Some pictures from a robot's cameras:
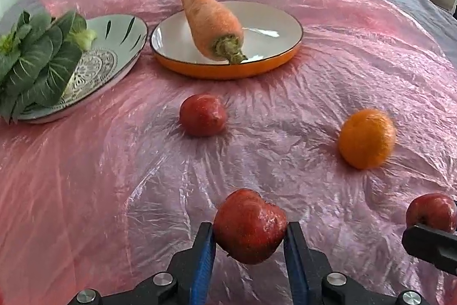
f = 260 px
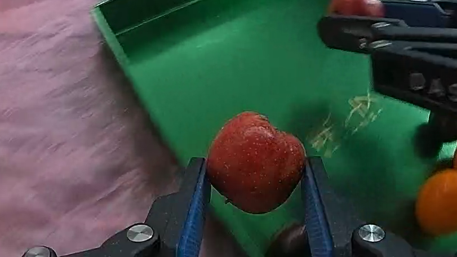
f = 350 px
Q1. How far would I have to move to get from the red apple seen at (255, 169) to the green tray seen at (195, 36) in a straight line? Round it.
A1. It comes to 16 cm.

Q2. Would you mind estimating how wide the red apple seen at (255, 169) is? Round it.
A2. Best guess: 3 cm.

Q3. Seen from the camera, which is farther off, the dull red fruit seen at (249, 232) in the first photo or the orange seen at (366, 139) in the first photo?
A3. It would be the orange.

